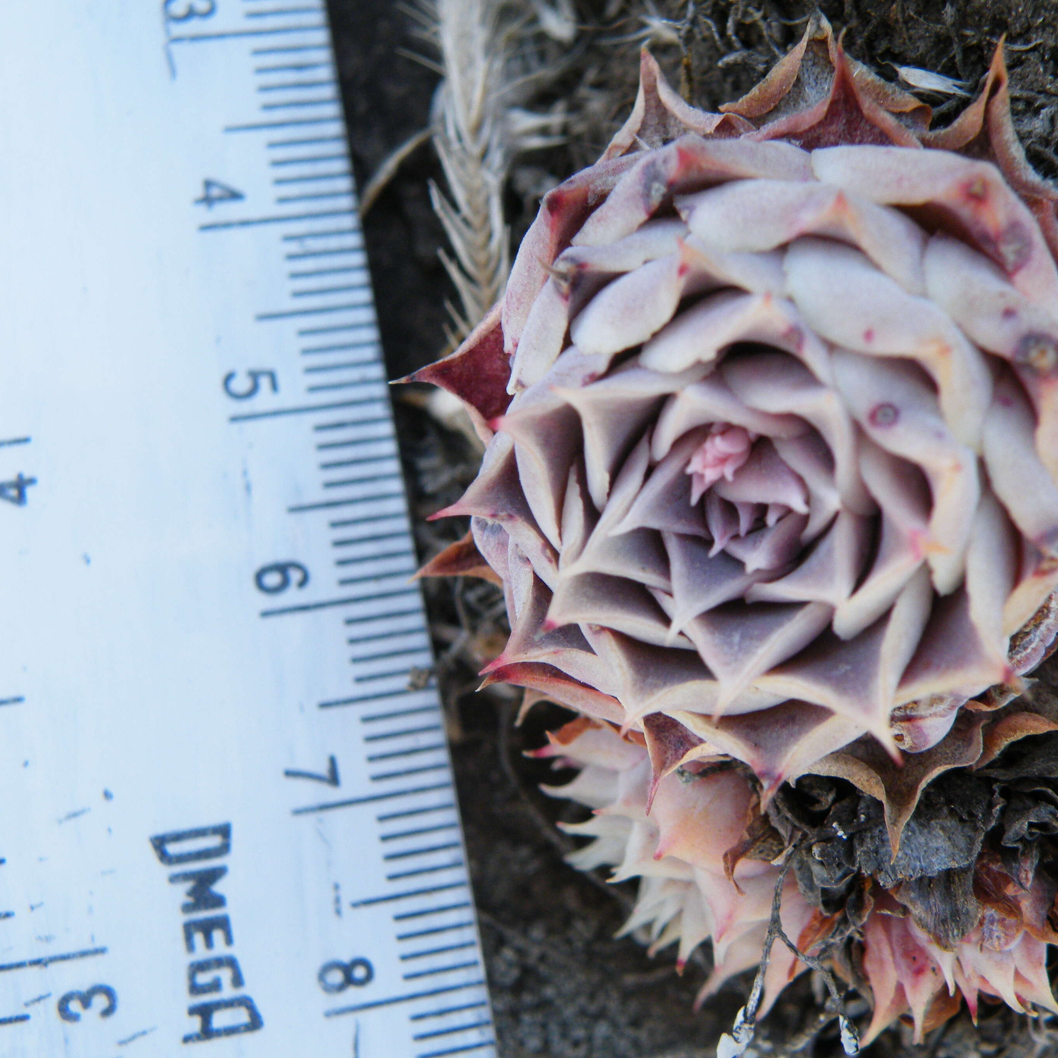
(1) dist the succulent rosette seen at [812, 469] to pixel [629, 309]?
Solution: 1.2 cm.
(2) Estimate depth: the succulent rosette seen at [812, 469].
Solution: 6.9 cm.
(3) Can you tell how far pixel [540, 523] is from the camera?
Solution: 7.4 cm.
